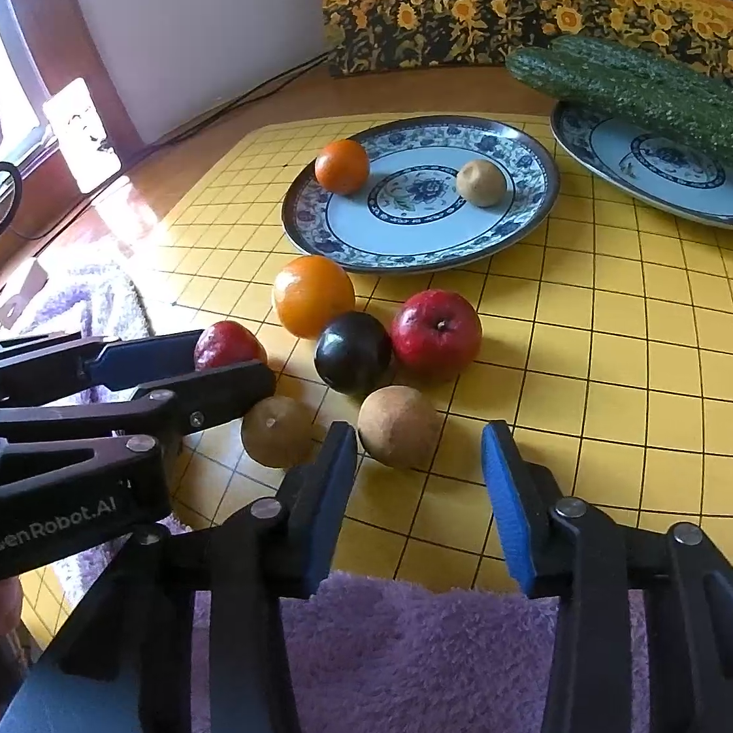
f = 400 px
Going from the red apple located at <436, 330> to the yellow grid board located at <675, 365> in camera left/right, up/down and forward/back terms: 9.3 cm right, 1.4 cm down and 0.6 cm forward.
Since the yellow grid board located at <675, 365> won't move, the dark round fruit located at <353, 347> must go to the right in the image to meet it.
